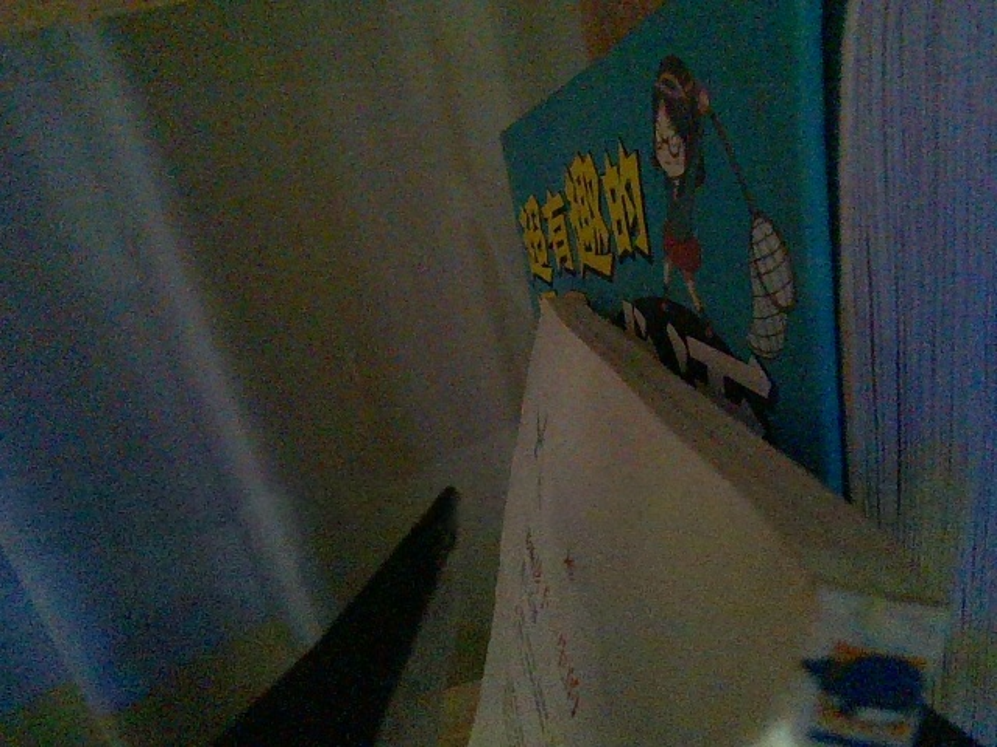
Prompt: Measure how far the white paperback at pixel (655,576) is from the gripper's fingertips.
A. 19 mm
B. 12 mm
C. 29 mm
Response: C

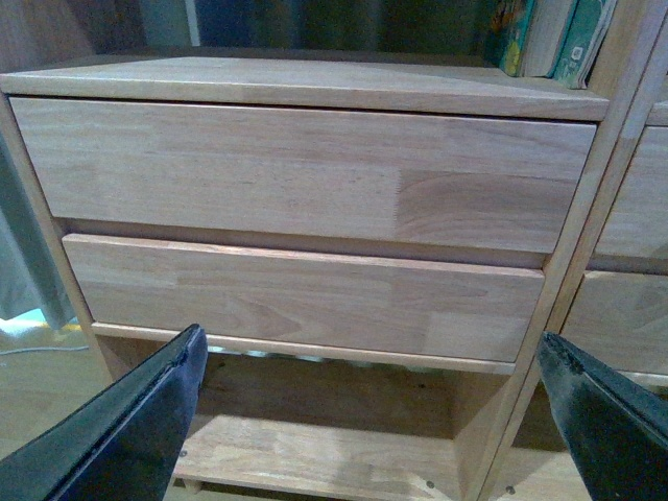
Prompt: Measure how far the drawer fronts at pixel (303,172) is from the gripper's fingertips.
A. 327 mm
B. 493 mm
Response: A

